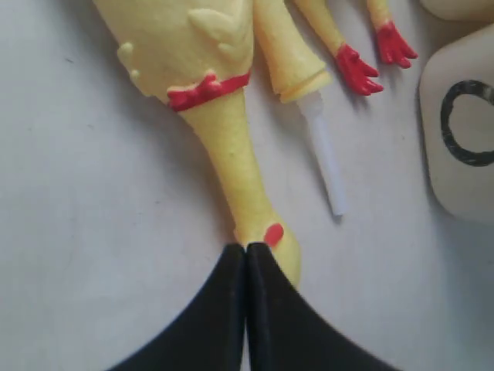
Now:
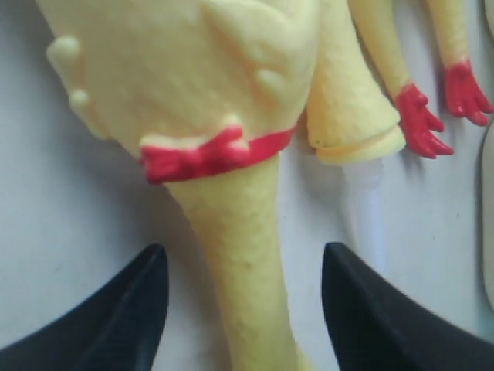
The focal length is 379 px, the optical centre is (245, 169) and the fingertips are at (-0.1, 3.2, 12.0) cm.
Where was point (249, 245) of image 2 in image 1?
[230, 143]
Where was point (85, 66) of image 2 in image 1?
[136, 56]
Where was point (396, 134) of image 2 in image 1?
[323, 75]
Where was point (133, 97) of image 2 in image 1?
[161, 67]
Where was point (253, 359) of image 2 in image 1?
[243, 207]
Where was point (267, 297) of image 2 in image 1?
[245, 172]
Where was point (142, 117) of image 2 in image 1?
[166, 77]
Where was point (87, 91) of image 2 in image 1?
[138, 69]
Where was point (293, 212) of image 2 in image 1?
[271, 141]
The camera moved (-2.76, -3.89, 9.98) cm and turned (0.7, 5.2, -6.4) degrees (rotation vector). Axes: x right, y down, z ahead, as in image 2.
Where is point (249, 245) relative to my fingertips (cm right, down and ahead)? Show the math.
In image 1: (230, 143)
Lens distortion: small
With the camera's turn undone = (230, 143) rotated by (-0.7, -5.2, 6.4) degrees = (198, 144)
Disparity in y = 144 − 245 = -101 px
Pixels from centre = 144 − 169 = -25 px
Depth = (focal length × move down − pixels from centre × move ahead) ÷ disparity = (379 × (-3.89) − (-25) × 9.98) ÷ (-101) = (-1474.31 − (-249.5)) ÷ (-101) = -1224.81 ÷ (-101) = 12.1 cm
Right of the camera = (x − centre x) × depth ÷ focal length = (249 − 245) × 12.1 ÷ 379 = 0.1 cm
Down from the camera = (y − centre y) × depth ÷ focal length = (245 − 169) × 12.1 ÷ 379 = 2.4 cm
From the fingertips = (right, down, depth) − fingertips = (0.1, 2.4, 12.1) − (-0.1, 3.2, 12.0) = (0.2, -0.8, 0.1) cm
Would closing now pinch that exact spot? yes
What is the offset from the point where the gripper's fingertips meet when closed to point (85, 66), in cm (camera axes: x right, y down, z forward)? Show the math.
In image 1: (136, 56)
Lens distortion: small
With the camera's turn undone = (136, 56) rotated by (-0.7, -5.2, 6.4) degrees = (112, 44)
Disparity in x = 112 − 85 = 27 px
Pixels from centre = 112 − 245 = -133 px
Depth = (focal length × move right − pixels from centre × move ahead) ÷ disparity = (379 × (-2.76) − (-133) × 9.98) ÷ 27 = (-1046.04 − (-1327.34)) ÷ 27 = 281.3 ÷ 27 = 10.4 cm
Right of the camera = (x − centre x) × depth ÷ focal length = (85 − 245) × 10.4 ÷ 379 = -4.4 cm
Down from the camera = (y − centre y) × depth ÷ focal length = (66 − 169) × 10.4 ÷ 379 = -2.8 cm
From the fingertips = (right, down, depth) − fingertips = (-4.4, -2.8, 10.4) − (-0.1, 3.2, 12.0) = (-4.3, -6.0, -1.6) cm
Would closing now pinch that exact spot? no
